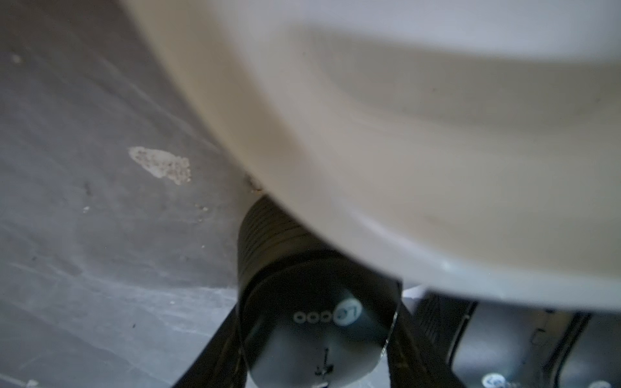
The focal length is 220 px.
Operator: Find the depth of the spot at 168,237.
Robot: 9.5 cm.
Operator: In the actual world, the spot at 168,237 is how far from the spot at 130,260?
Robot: 2.2 cm.
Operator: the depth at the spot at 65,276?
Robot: 9.9 cm.
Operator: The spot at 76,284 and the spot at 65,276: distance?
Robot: 0.5 cm.
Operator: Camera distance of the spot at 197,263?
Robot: 10.1 cm.
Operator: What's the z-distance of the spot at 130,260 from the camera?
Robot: 9.8 cm.
